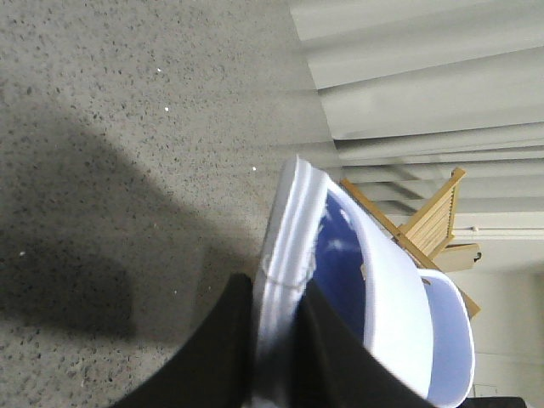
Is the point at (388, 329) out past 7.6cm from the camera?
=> yep
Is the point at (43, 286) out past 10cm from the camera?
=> yep
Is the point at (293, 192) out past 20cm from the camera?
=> nope
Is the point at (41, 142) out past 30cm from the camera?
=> nope
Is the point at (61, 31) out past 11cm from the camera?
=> yep
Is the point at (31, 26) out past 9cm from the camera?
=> yep
